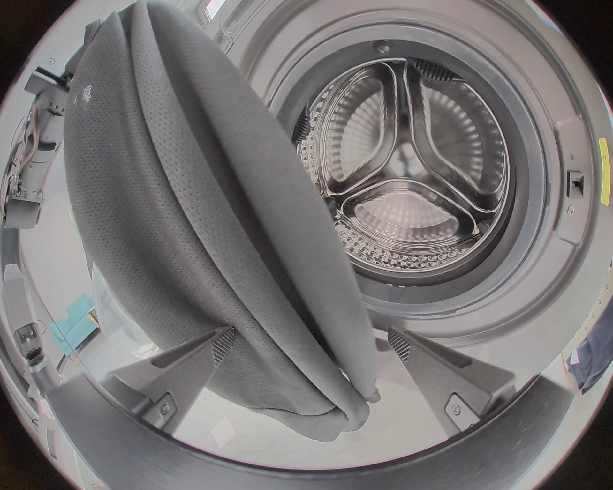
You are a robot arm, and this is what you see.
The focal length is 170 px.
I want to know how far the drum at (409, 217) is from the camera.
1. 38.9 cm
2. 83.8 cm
1
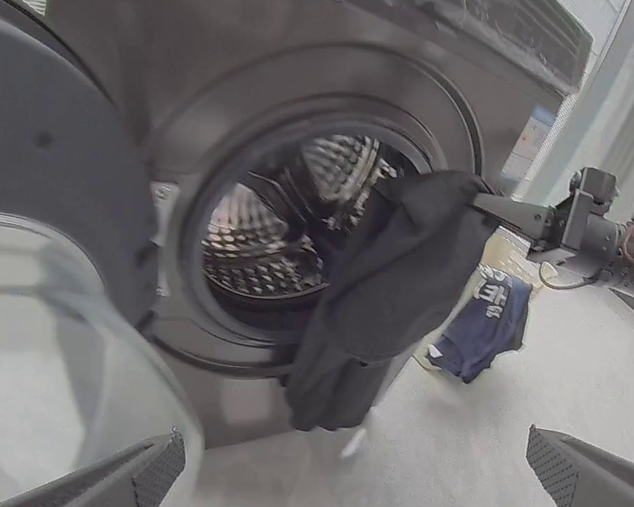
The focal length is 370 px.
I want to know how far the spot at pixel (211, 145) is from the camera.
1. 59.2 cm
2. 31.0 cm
2
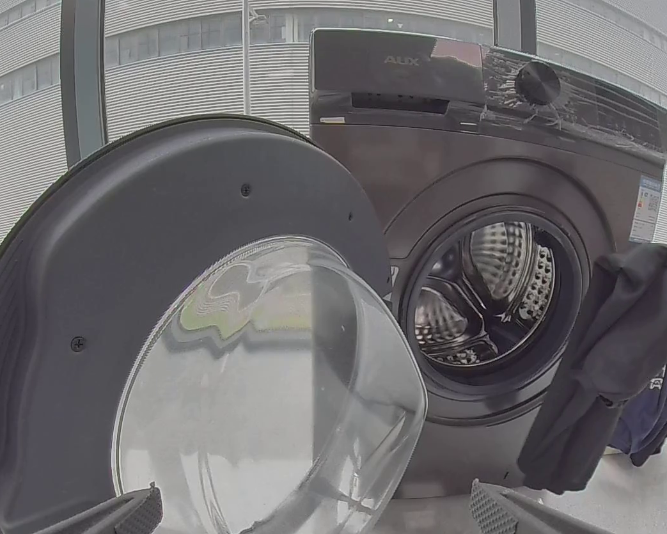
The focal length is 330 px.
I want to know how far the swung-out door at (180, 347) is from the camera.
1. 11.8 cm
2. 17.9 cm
2
